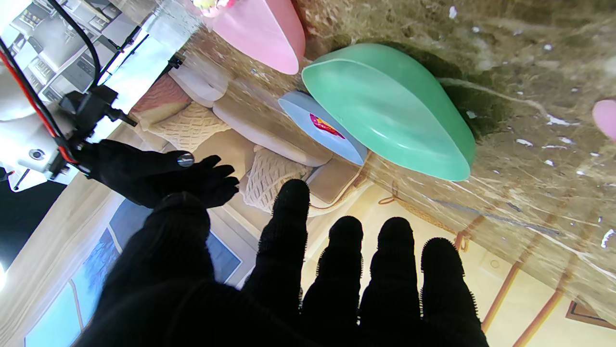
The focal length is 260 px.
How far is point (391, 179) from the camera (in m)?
0.47
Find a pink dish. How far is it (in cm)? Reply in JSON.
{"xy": [260, 27], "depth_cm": 21.7}
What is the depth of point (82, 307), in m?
0.77
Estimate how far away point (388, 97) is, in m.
0.20
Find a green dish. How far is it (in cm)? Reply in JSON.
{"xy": [383, 97], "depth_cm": 20.0}
